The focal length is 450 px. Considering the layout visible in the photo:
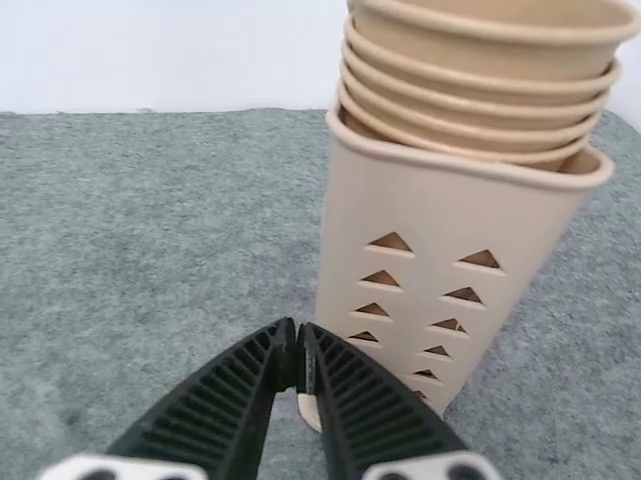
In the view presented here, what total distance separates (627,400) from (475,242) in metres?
0.177

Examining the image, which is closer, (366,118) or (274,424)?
(366,118)

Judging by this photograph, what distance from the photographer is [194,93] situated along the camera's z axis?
45.4 cm

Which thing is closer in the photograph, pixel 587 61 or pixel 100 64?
pixel 587 61

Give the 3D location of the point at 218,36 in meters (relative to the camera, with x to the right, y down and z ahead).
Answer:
(-0.089, -0.184, 0.422)

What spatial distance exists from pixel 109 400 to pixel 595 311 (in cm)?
26.1

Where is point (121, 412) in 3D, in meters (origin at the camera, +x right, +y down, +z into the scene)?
(-0.088, 0.081, 0.209)

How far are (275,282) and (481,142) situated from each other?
0.587 feet

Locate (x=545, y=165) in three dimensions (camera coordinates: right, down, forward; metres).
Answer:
(0.054, -0.016, 0.108)

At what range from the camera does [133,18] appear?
0.403 m

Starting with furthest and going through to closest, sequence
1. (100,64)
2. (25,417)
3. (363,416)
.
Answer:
(100,64), (25,417), (363,416)

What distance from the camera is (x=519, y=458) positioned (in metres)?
0.203

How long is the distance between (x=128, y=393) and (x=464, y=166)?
18.9cm

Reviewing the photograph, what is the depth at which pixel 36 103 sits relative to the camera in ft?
1.432

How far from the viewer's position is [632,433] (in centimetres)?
21.2

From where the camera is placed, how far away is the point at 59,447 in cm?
19.8

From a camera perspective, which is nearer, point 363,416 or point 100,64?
point 363,416

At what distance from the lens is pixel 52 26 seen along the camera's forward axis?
398mm

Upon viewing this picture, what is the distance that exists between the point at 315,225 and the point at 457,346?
166 millimetres

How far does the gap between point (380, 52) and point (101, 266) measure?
0.225 m

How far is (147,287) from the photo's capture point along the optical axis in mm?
258

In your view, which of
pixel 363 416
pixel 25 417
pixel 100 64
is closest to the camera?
pixel 363 416

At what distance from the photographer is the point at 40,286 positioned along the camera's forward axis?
0.838 feet
